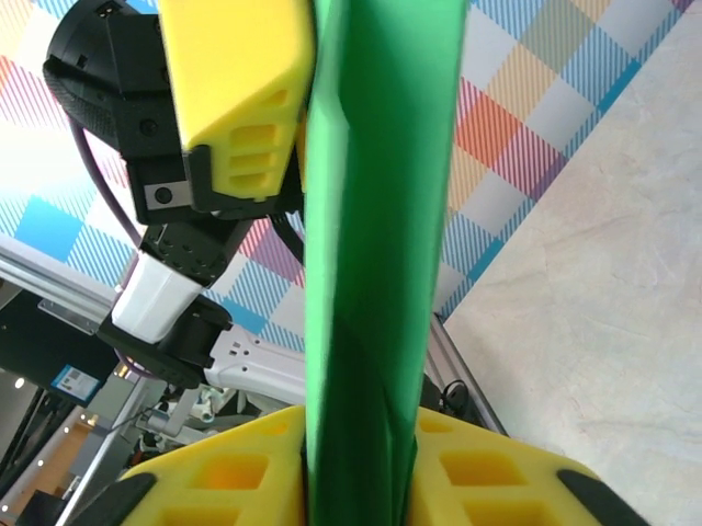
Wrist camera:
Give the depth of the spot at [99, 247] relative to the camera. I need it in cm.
72.0
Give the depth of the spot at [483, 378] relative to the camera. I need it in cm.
57.7
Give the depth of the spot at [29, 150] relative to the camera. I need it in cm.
66.1
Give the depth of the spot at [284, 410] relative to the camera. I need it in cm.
8.5
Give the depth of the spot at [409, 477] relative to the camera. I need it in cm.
6.3
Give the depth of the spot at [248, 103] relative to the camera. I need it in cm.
8.4
